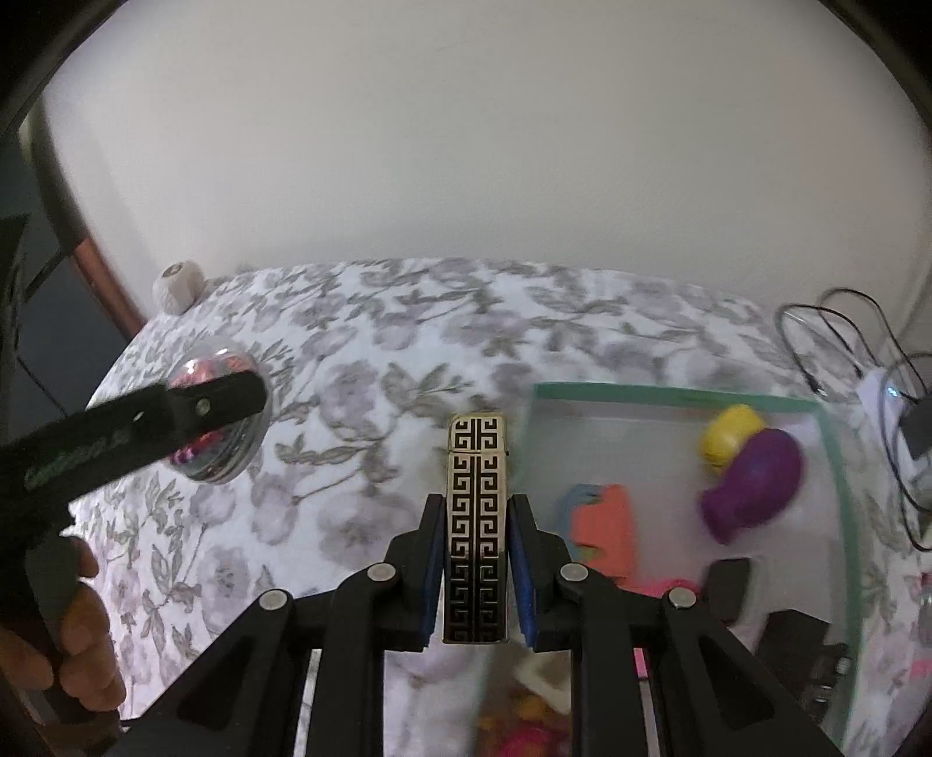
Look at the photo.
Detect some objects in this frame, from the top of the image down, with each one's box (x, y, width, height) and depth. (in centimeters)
- clear plastic container: [166, 339, 106, 145], 11.9 cm
- yellow toy: [700, 404, 67, 69], 16.6 cm
- purple toy eggplant: [699, 429, 105, 115], 13.6 cm

